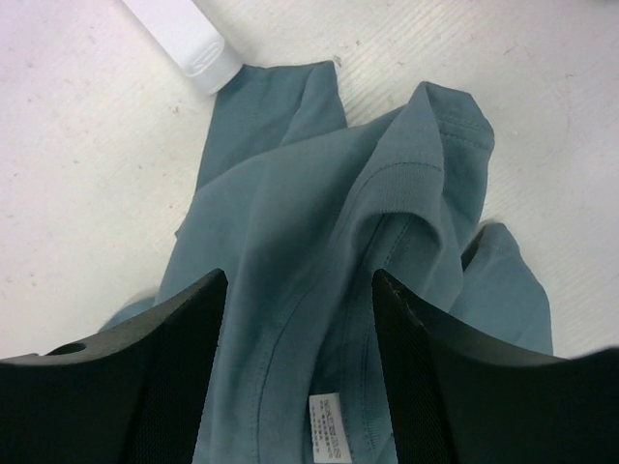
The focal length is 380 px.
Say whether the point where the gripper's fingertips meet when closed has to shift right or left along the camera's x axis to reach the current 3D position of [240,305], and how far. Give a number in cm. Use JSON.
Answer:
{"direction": "left", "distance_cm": 2.4}

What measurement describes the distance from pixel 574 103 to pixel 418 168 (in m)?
0.15

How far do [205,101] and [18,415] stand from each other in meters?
0.21

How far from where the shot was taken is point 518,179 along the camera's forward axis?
0.22m

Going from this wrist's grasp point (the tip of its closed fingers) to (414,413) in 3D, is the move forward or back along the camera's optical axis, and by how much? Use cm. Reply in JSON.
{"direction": "back", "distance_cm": 6.4}

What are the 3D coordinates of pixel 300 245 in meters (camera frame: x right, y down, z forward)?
(-0.006, 0.004, 0.159)

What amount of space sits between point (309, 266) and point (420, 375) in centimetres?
8.6

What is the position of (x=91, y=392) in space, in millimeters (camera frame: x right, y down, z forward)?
(-40, 28, 67)

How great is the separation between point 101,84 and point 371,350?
22.5 centimetres

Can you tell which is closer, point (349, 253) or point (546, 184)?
point (349, 253)

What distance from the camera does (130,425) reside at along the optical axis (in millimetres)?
80

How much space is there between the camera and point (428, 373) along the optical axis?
0.07 metres

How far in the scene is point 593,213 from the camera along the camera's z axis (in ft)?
0.72

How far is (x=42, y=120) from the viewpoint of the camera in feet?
0.79

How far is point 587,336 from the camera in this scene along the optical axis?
234mm

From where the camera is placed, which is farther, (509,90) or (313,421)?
(509,90)

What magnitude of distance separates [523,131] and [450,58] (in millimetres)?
60

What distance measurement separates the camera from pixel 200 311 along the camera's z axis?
0.12 metres

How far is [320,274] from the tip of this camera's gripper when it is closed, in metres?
0.01

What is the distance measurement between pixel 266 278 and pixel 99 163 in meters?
0.16

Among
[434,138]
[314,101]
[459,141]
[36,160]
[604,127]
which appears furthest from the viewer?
[36,160]

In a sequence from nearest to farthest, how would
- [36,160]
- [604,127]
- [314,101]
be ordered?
[314,101]
[604,127]
[36,160]

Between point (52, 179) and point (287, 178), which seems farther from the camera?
point (52, 179)

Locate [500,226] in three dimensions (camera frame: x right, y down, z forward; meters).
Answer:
(0.107, -0.005, 0.217)

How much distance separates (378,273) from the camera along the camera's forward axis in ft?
0.45

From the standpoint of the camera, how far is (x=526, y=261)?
0.23 m

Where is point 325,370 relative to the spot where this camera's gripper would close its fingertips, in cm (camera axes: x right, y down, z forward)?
(1.2, 3.0, 0.3)
